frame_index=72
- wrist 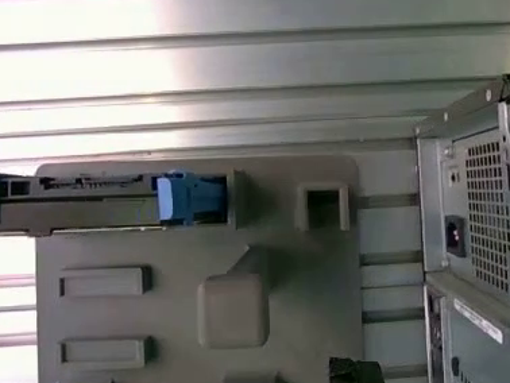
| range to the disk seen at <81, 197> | 22 centimeters |
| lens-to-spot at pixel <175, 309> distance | 37 centimeters |
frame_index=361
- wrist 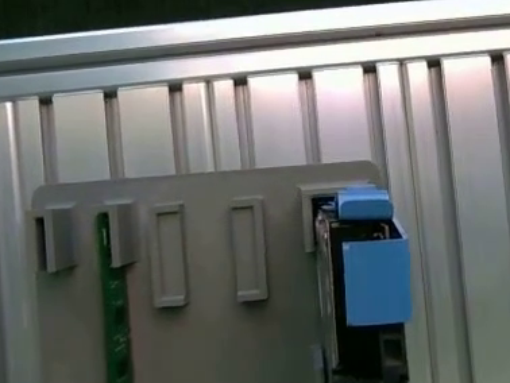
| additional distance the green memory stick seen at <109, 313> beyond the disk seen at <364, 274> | 14 centimeters |
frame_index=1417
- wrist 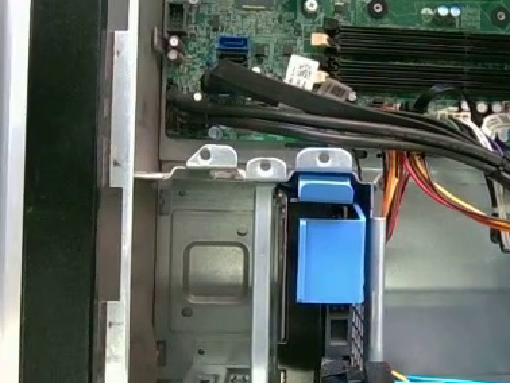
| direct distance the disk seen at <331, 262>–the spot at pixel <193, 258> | 17 centimeters |
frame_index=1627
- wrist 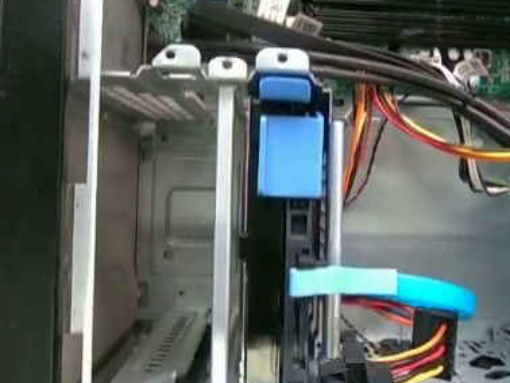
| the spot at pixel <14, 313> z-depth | 16 centimeters |
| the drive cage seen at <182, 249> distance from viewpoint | 33 centimeters |
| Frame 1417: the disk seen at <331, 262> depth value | 16 centimeters |
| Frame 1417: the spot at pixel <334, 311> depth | 17 centimeters |
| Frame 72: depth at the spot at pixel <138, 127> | 38 centimeters |
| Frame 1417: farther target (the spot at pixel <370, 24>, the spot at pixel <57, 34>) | The spot at pixel <370, 24> |
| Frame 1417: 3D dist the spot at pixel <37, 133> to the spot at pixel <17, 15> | 21 centimeters |
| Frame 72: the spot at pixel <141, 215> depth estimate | 22 centimeters |
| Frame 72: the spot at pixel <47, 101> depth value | 39 centimeters |
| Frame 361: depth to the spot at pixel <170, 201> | 32 centimeters |
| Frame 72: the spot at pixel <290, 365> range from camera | 36 centimeters |
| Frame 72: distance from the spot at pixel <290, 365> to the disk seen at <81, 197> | 20 centimeters |
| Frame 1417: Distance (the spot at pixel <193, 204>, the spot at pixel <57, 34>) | 18 centimeters |
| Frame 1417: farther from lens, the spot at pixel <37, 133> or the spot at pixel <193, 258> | The spot at pixel <193, 258> |
